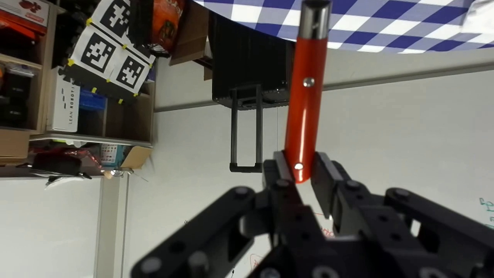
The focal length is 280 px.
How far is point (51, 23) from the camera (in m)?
1.384
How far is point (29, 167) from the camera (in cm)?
155.7
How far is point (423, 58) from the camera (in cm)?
114.4
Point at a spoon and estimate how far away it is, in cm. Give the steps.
Location: (307, 88)
Edges: (290, 89), (321, 92)
Apparent span = √((321 - 290)² + (92 - 89)²) = 31 px
Physical span ≈ 1.6 cm
Distance = focal length · physical span / apparent span = 280 · 1.6 / 31 = 14.5 cm
